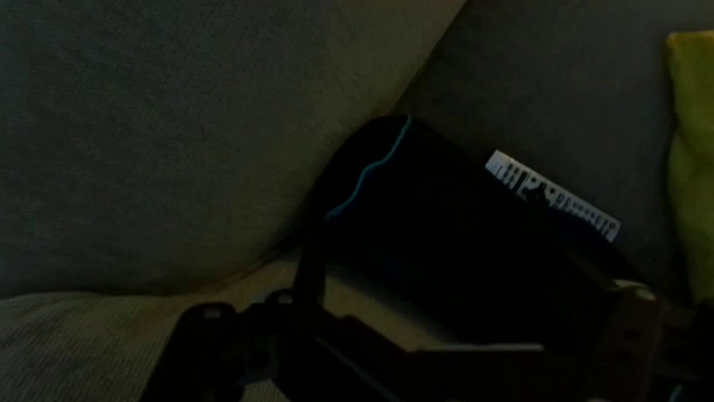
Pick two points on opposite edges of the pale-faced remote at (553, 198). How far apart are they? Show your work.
Physical span ≈ 18.3 cm
Edge pixels: (487, 160), (617, 236)
Span in pixels = √((617 - 487)² + (236 - 160)²) = 151 px
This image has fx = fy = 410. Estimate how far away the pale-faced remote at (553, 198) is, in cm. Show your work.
Distance from the camera = focal length · physical span / span in pixels = 410 · 18.3 / 151 = 49.7 cm
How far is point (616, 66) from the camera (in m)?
0.484
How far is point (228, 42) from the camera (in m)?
0.260
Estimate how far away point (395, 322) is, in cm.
39.8
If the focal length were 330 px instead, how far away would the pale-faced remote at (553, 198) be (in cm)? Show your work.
Distance from the camera = focal length · physical span / span in pixels = 330 · 18.3 / 151 = 40.0 cm
